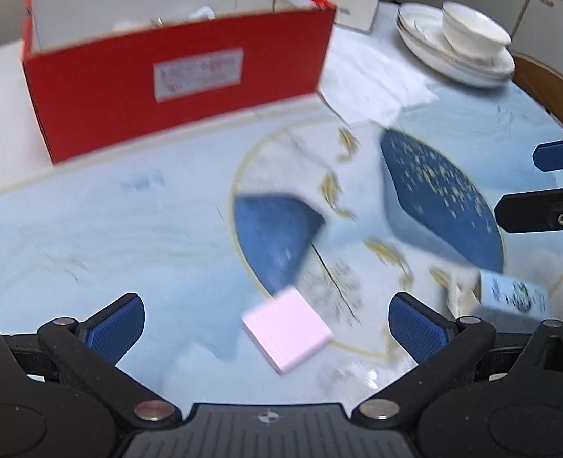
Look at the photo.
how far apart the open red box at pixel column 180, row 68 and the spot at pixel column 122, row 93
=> 52 millimeters
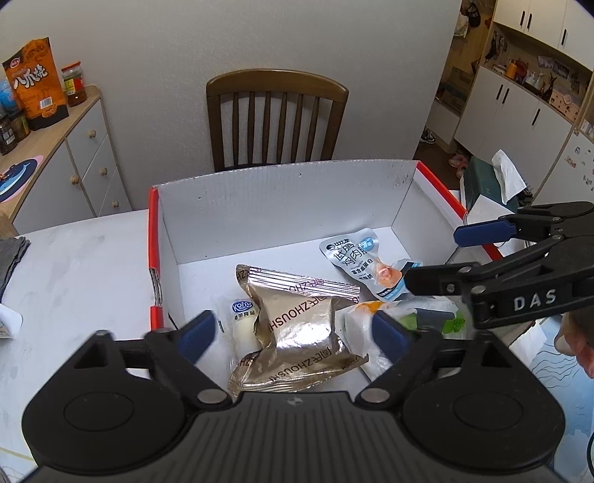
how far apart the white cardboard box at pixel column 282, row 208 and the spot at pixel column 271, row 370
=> 160 millimeters
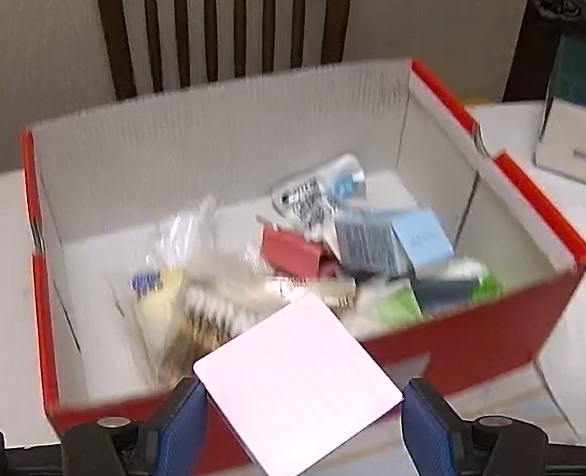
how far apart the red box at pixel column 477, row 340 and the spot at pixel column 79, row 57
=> 1001 millimeters
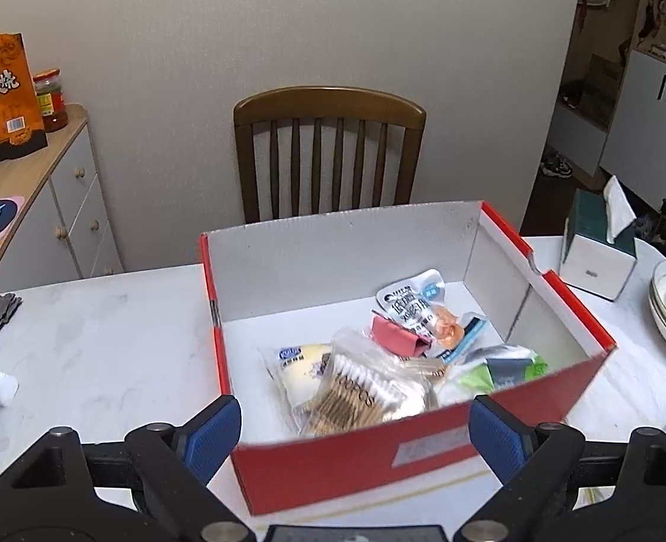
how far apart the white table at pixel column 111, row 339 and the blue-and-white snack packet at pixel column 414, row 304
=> 312 millimeters
